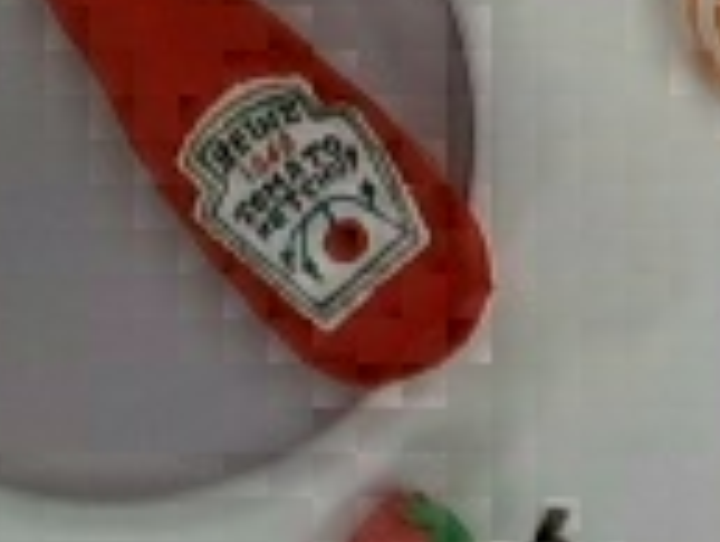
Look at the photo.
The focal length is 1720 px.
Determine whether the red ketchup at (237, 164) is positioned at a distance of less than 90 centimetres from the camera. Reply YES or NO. YES
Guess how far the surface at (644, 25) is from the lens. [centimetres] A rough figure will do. 55 centimetres
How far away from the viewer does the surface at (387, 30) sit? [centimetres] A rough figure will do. 55 centimetres
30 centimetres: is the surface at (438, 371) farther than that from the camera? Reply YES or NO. YES
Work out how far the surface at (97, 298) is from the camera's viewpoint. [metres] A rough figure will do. 0.55 metres
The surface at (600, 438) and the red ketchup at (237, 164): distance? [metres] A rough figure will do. 0.15 metres
